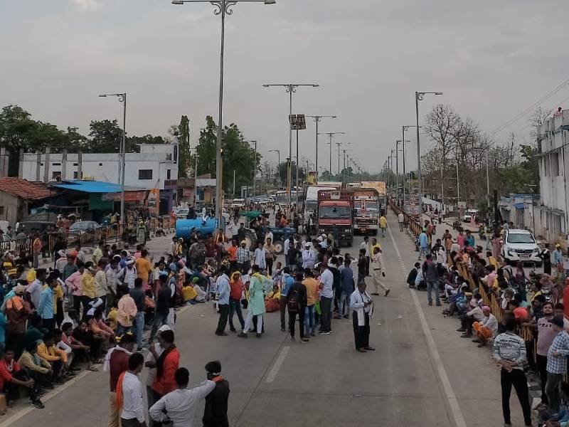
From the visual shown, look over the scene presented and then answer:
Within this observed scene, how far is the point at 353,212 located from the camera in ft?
122

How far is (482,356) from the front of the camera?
12.4 m

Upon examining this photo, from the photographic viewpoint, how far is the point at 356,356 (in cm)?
1234

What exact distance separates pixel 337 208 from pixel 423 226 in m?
6.81

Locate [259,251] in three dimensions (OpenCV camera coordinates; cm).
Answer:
(-84, 127, 2033)

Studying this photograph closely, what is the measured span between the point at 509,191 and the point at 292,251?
63431mm

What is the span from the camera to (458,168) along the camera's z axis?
226ft

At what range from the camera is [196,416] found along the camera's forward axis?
8.71m

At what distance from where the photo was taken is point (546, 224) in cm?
4009

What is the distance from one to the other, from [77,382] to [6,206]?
32129 millimetres

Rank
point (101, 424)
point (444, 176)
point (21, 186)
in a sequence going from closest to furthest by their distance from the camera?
point (101, 424)
point (21, 186)
point (444, 176)

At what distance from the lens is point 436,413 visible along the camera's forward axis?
895 cm

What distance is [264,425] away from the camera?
333 inches

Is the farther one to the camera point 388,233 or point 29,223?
point 388,233

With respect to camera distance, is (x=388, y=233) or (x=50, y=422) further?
(x=388, y=233)

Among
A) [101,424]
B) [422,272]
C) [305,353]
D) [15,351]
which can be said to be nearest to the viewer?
[101,424]

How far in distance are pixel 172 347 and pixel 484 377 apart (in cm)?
608

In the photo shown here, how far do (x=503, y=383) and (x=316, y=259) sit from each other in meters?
12.4

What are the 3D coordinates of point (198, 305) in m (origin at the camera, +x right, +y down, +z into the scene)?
(-2.55, 2.74, 18.16)

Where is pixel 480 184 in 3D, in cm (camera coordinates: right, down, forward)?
(2502, -368, 7781)

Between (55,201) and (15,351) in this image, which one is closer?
(15,351)

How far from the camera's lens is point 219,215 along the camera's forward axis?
27.8 m

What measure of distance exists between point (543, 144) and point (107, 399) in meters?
37.7
